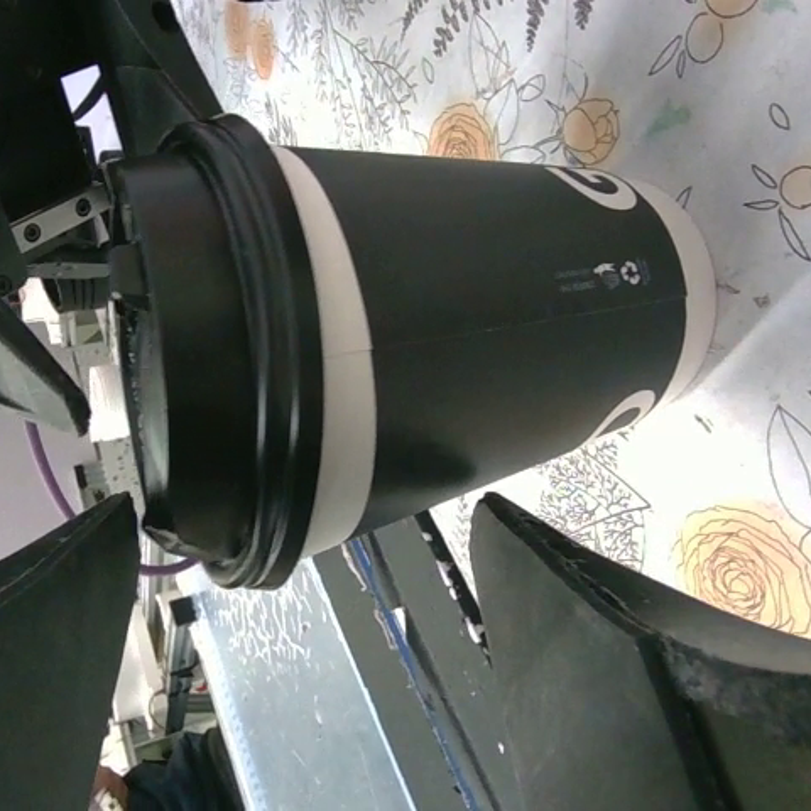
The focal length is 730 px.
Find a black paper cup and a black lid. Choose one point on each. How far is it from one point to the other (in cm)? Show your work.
Black paper cup: pixel (408, 320), depth ~ 11.5 cm
Black lid: pixel (223, 379), depth ~ 10.8 cm
Difference in the image plane ~ 3.0 cm
Depth difference = 11.5 - 10.8 = 0.7 cm
Distance = sqrt(difference in the image plane**2 + depth difference**2) = sqrt(3.0**2 + 0.7**2) = 3.1 cm
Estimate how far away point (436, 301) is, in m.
0.118
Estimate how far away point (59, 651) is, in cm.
9.9
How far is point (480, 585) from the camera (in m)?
0.136
